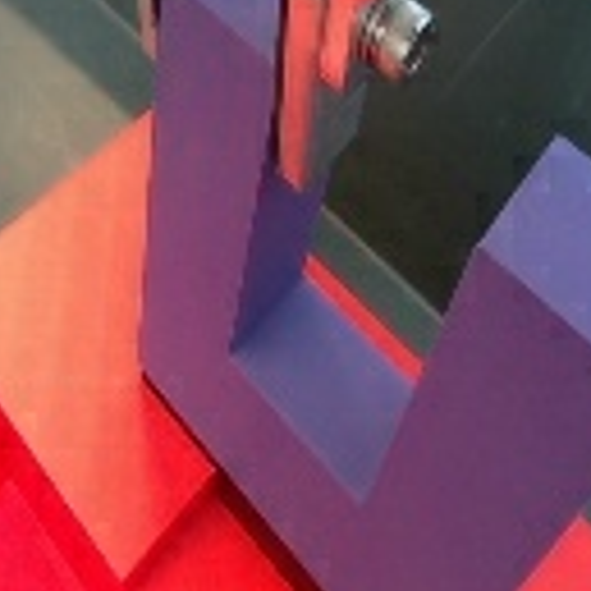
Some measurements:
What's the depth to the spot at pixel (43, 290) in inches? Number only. 8.5
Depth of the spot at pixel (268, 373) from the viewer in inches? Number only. 7.0
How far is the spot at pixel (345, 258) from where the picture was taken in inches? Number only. 12.1
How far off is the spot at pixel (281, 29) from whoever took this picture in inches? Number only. 4.8
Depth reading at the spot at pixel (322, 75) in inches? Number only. 4.8
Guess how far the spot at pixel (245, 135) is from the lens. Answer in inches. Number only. 5.5
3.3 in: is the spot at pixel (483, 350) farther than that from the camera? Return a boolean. True
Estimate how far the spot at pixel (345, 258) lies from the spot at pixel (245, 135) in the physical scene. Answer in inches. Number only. 6.7
